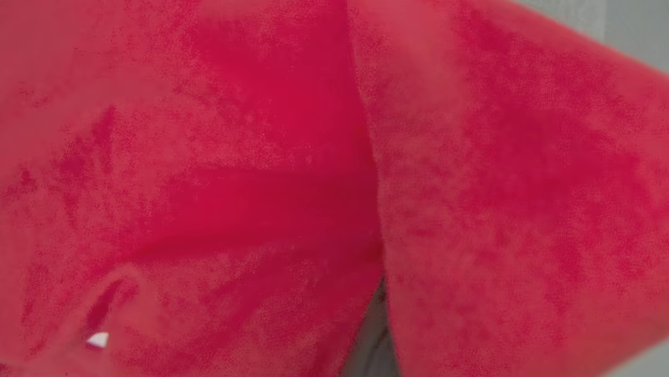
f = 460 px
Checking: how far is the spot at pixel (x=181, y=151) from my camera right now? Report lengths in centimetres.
13.6 cm
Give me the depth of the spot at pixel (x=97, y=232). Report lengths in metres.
0.142 m
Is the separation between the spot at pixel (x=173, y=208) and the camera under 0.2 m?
Yes
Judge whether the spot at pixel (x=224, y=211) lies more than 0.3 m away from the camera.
No
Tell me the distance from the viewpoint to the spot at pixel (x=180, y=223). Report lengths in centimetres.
13.6 cm
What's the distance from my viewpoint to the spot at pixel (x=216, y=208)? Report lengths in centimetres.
13.4 cm
